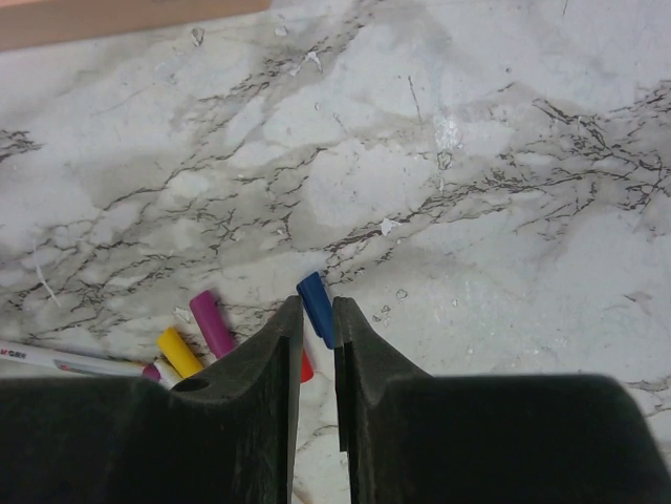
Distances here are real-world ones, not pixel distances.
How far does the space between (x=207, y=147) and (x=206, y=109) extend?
1.9 centimetres

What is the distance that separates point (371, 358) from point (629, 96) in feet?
0.647

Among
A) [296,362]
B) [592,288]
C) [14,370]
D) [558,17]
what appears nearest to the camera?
[296,362]

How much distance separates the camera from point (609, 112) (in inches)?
7.80

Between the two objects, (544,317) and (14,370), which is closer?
(544,317)

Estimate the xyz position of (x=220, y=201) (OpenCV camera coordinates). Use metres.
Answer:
(-0.061, -0.028, 0.216)

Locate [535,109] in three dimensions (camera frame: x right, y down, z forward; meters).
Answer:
(0.096, -0.070, 0.200)

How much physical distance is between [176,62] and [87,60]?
0.046 metres

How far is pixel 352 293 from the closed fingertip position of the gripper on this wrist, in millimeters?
74

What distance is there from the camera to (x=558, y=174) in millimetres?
205

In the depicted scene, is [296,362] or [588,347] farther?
[588,347]

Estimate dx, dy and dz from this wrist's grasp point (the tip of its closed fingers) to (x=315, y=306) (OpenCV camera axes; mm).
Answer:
(-5, 9, 66)

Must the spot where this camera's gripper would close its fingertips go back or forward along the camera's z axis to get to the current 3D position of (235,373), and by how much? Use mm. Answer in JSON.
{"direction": "back", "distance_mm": 67}

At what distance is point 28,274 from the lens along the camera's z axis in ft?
0.753

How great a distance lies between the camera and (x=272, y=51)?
0.201 m

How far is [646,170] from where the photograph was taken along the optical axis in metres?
0.202

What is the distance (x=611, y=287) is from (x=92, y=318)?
0.284 meters

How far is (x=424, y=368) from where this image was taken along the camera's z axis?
0.746 feet

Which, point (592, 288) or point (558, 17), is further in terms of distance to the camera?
point (592, 288)

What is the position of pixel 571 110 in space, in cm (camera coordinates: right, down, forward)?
(11.4, -7.0, 19.9)

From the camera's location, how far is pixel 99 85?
208 mm

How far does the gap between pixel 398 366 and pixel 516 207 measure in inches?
6.05

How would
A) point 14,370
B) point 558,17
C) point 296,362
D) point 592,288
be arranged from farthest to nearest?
point 14,370 → point 592,288 → point 558,17 → point 296,362

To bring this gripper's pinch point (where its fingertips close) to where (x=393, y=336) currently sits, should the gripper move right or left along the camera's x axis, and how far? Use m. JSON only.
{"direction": "right", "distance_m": 0.037}

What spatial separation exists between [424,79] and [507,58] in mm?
41

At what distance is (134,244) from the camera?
0.223 m

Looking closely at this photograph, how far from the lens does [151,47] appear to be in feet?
0.667
